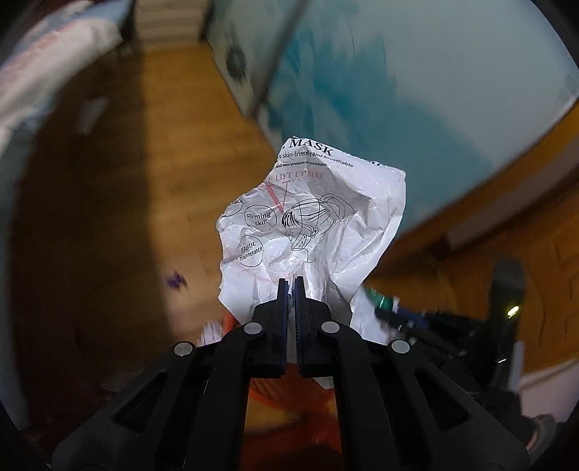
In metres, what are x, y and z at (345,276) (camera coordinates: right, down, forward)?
(0.030, 0.023, 0.115)

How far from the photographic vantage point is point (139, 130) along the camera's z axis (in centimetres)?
68.6

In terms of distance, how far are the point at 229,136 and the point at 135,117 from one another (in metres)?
0.456

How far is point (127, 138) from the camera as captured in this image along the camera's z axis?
25.63 inches

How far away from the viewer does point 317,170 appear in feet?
0.404

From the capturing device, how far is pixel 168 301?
517 mm

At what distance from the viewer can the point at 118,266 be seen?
0.491 meters

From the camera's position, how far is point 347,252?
118 millimetres

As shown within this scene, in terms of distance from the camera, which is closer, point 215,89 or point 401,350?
point 401,350

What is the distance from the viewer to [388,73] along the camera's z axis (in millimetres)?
378

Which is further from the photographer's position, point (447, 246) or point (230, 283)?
point (447, 246)

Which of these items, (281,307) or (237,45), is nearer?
(281,307)

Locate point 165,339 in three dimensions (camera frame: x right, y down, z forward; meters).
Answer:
(-0.324, 0.276, 0.471)

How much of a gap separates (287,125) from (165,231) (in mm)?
558

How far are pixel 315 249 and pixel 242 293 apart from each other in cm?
5.3

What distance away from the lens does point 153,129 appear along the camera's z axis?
2.346 feet

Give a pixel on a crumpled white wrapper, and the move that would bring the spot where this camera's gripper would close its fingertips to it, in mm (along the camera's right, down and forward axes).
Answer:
(311,224), offset (14, -40, 2)

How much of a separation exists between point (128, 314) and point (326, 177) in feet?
2.009
